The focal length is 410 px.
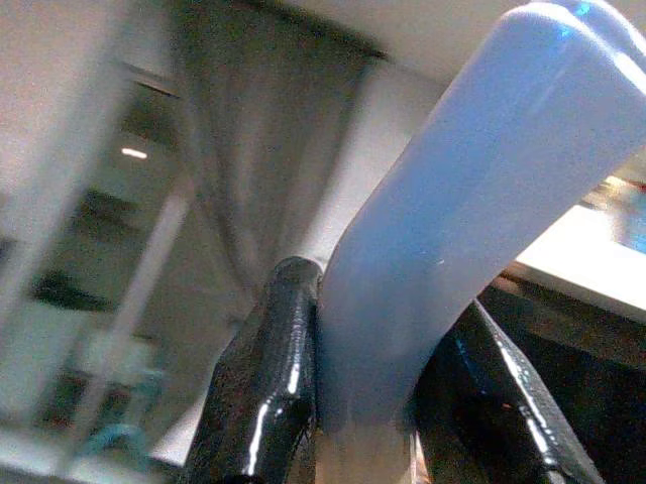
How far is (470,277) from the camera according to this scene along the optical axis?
0.200ft

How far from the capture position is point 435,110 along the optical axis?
63 mm

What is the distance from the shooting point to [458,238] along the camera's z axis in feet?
0.191

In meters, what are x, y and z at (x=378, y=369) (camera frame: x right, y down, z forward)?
(0.009, 0.021, 0.066)

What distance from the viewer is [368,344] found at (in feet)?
0.213

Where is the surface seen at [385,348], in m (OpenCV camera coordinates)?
(0.010, 0.017, 0.065)

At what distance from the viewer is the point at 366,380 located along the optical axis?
0.067m

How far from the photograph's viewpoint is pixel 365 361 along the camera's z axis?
0.217ft

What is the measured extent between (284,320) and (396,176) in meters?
0.029

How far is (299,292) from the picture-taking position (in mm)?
74

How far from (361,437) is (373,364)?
17mm

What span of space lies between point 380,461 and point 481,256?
0.144ft

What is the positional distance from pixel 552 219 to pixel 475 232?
0.013 m

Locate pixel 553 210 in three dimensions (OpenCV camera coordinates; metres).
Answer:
(0.034, -0.004, 0.061)

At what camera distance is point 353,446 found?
74 millimetres

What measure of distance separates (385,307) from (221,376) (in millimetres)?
26

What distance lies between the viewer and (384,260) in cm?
6.1

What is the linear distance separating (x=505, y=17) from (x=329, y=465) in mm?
83
